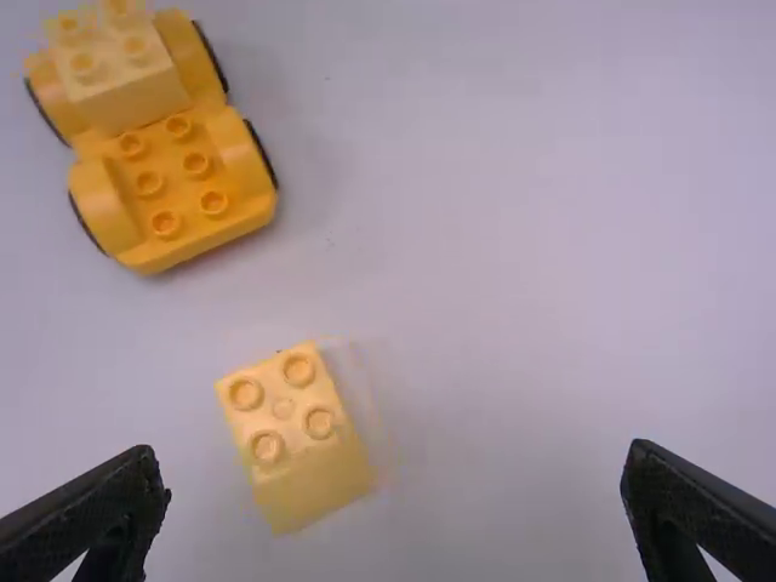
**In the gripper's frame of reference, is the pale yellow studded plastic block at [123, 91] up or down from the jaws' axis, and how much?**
66 millimeters up

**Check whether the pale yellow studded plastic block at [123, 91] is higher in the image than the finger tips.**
yes

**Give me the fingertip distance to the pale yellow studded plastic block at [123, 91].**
138 millimeters

